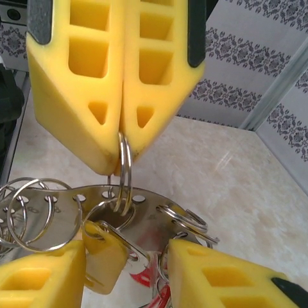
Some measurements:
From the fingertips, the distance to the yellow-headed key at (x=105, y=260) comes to 17 mm.
